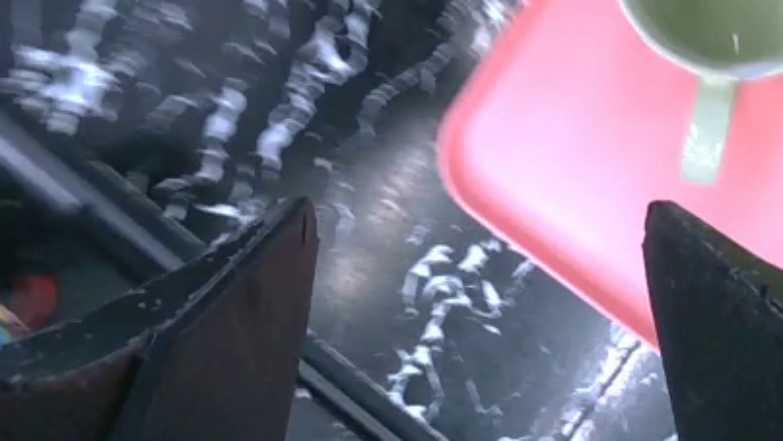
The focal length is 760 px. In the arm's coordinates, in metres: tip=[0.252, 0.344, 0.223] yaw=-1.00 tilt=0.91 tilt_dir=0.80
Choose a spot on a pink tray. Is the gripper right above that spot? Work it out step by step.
Pink tray: pixel (564, 129)
Going straight down, the gripper lands at: (615, 160)
Offset right in the image ≈ -0.024 m
Offset up in the image ≈ 0.015 m
Image right, in the arm's axes = (cos(yaw), sin(yaw)) = (cos(-1.00), sin(-1.00)) = (0.540, -0.841)
Image up, in the arm's axes = (-sin(yaw), cos(yaw)) = (0.841, 0.540)
Move = offset right × image right + offset up × image up = -0.024 × (0.540, -0.841) + 0.015 × (0.841, 0.540) = (0.000, 0.028) m
Target = tip + move = (0.252, 0.344) + (0.000, 0.028) = (0.252, 0.372) m
Length of the move = √(0.000² + 0.028²) = 0.028 m
Lined up (within 0.02 m)? 0.028 ≥ 0.02, so no
